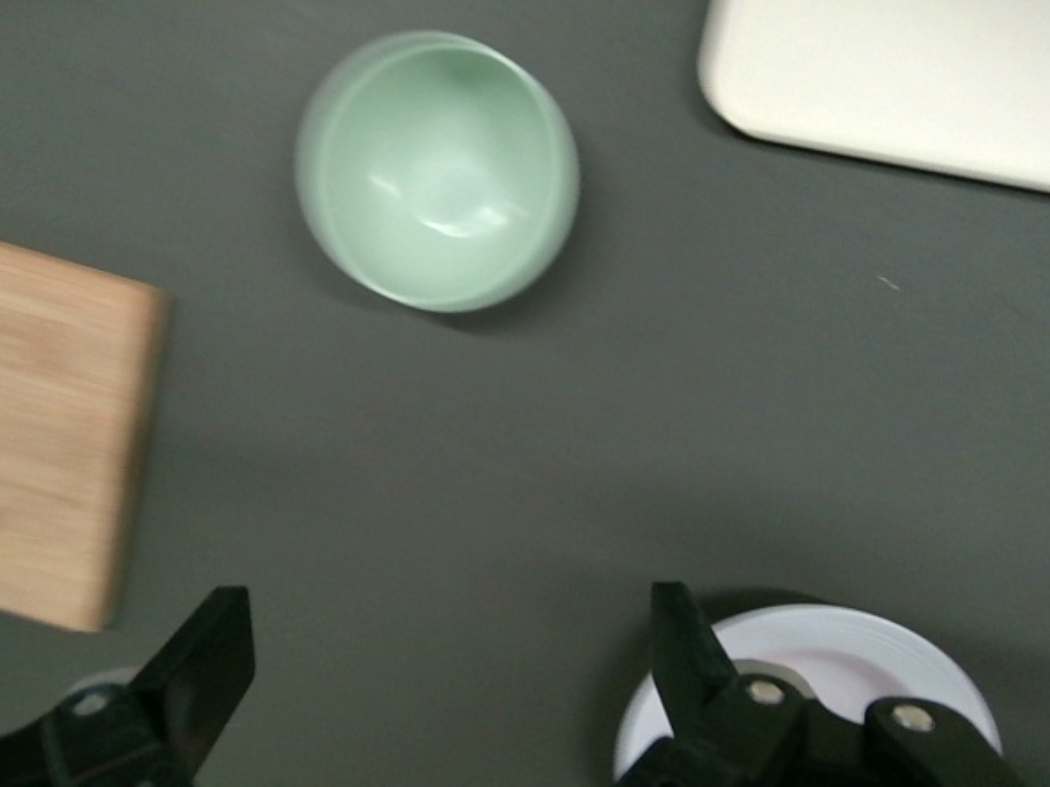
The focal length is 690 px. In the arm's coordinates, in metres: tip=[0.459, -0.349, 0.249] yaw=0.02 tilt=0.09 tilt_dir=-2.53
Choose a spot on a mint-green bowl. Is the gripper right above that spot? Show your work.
Mint-green bowl: pixel (439, 160)
Where the gripper would land: (512, 412)
Gap right in the image ≈ -0.040 m
Gap up in the image ≈ 0.151 m
Image right, in the arm's axes = (cos(yaw), sin(yaw)) = (cos(0.02), sin(0.02)) = (1.000, 0.020)
Image up, in the arm's axes = (-sin(yaw), cos(yaw)) = (-0.020, 1.000)
Move = gap right · image right + gap up · image up = -0.040 · (1.000, 0.020) + 0.151 · (-0.020, 1.000) = (-0.043, 0.150) m
New position = tip + move = (0.459, -0.349) + (-0.043, 0.150) = (0.416, -0.199) m
Distance to move = √((-0.043)² + 0.150²) = 0.156 m
Lined up (within 0.02 m)? 0.156 ≥ 0.02, so no
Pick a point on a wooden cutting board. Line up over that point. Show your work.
Wooden cutting board: pixel (41, 343)
Where the gripper would land: (512, 412)
Gap right in the image ≈ -0.294 m
Gap up in the image ≈ 0.046 m
Image right, in the arm's axes = (cos(yaw), sin(yaw)) = (cos(0.02), sin(0.02)) = (1.000, 0.020)
Image up, in the arm's axes = (-sin(yaw), cos(yaw)) = (-0.020, 1.000)
Move = gap right · image right + gap up · image up = -0.294 · (1.000, 0.020) + 0.046 · (-0.020, 1.000) = (-0.295, 0.040) m
New position = tip + move = (0.459, -0.349) + (-0.295, 0.040) = (0.164, -0.309) m
Distance to move = √((-0.295)² + 0.040²) = 0.298 m
Lined up to begin with (within 0.02 m)? 0.298 ≥ 0.02, so no
